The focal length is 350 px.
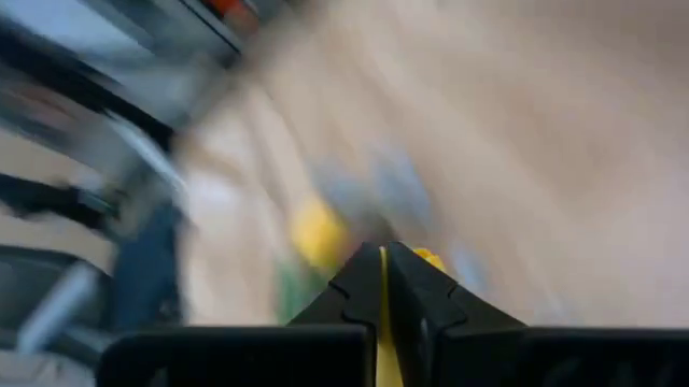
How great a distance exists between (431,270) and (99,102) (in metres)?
0.68

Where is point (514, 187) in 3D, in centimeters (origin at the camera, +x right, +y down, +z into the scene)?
(11.5, -0.6, 23.7)

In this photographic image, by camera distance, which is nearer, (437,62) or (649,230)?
(649,230)

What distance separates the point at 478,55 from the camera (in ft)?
1.00

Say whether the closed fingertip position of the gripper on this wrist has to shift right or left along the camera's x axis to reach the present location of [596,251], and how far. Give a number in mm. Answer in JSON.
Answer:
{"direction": "right", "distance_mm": 131}

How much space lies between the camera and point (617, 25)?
0.24 metres

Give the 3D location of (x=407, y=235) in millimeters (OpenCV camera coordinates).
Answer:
(48, 31, 271)

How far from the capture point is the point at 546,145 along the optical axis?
0.23 m

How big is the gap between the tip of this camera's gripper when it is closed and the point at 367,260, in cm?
2.1

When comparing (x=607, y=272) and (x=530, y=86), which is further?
(x=530, y=86)

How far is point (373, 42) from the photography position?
1.344 feet

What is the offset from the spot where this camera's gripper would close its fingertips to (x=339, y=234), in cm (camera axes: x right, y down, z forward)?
(-1.6, 1.3, 17.3)

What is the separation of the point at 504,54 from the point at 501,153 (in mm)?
95

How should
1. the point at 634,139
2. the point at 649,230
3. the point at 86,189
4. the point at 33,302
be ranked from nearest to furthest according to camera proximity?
the point at 649,230
the point at 634,139
the point at 86,189
the point at 33,302

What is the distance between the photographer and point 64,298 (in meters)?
0.83

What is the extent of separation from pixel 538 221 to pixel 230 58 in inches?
23.65

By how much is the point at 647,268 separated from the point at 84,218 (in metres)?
0.87

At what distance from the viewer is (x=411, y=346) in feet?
0.24

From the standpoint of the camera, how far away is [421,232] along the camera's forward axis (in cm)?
26.6

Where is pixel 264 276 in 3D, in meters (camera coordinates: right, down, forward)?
(-0.083, 0.083, 0.355)

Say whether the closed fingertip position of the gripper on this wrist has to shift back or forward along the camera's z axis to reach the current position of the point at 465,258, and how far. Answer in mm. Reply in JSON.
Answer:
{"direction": "forward", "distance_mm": 128}

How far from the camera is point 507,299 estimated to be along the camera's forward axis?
8.30 inches

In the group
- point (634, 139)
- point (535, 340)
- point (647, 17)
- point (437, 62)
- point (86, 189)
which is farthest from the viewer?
point (86, 189)

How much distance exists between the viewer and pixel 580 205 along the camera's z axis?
8.17 inches

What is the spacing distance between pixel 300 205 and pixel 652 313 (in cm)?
28.2

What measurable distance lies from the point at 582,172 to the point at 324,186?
22.0 cm

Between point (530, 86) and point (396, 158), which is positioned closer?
point (530, 86)
